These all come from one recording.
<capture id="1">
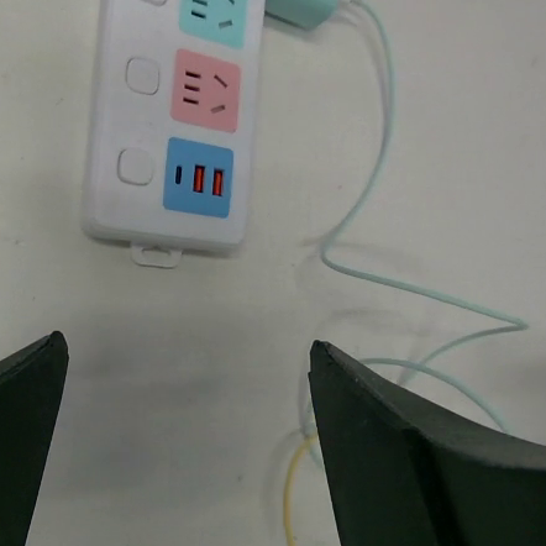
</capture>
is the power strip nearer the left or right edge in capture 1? left
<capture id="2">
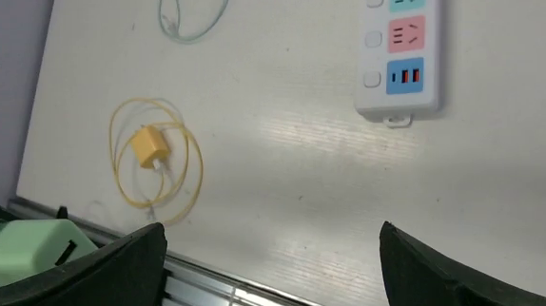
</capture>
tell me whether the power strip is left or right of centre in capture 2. right
